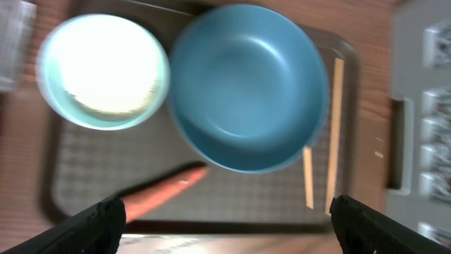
The TCP must translate sideways to align with the orange carrot, by 2.9 inches to the left.
The straight-line distance between the gripper tips and the small light blue bowl at (x=103, y=70) is 9.5 inches.
Projected onto the approach axis, the distance from the fingertips to the orange carrot comes to 5.3 inches.
Along the gripper's pointing direction, the large dark blue bowl at (x=248, y=89) lies ahead of the fingertips by 9.4 inches.
Compared with the fingertips, the large dark blue bowl at (x=248, y=89) sits off to the side by 1.2 inches to the right.
